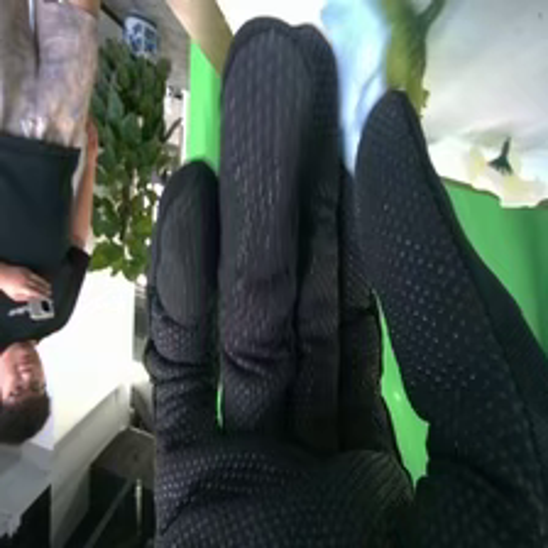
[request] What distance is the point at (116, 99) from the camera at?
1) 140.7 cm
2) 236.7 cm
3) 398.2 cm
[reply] 2
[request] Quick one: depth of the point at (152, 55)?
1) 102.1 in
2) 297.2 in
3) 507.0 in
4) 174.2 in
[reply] 1
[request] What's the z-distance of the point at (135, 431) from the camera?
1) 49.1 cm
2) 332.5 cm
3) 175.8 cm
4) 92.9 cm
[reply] 2
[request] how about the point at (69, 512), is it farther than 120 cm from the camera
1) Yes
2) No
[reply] 1
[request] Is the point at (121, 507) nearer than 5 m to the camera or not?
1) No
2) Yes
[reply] 2
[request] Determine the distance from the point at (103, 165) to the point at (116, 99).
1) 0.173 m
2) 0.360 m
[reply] 2
